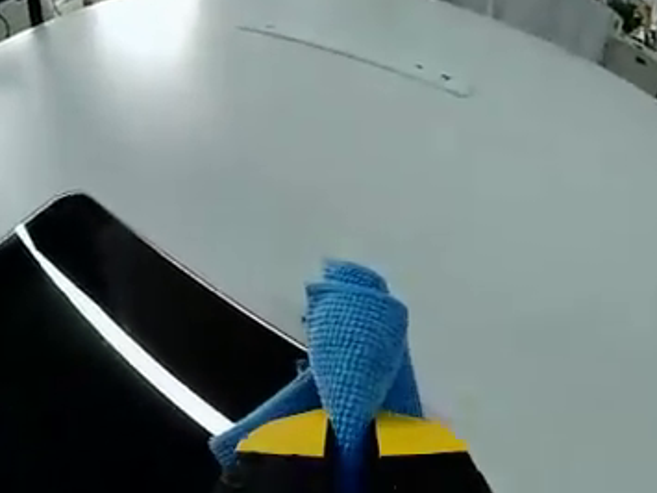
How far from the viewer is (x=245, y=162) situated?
0.760ft

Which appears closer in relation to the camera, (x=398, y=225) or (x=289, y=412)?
(x=289, y=412)

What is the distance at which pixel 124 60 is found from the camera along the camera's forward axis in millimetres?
349

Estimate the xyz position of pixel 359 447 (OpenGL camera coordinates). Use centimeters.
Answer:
(0.8, -5.1, -8.9)

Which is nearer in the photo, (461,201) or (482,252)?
(482,252)

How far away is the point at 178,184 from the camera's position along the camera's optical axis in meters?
0.211

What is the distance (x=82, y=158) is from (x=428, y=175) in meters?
0.233

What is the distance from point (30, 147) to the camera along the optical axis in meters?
0.227

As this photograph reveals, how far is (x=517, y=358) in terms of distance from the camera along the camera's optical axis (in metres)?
0.156

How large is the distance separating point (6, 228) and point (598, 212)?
404 mm

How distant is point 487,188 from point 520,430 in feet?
0.531

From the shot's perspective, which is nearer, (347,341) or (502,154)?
(347,341)

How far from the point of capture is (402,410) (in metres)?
0.106

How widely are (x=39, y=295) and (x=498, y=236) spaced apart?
0.244 metres

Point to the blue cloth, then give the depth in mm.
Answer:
(354, 334), 103 mm

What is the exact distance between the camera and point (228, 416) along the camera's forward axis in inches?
4.91

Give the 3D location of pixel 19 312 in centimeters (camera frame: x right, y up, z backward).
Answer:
(-14.3, -3.1, -13.7)

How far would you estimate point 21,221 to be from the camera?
0.577 ft
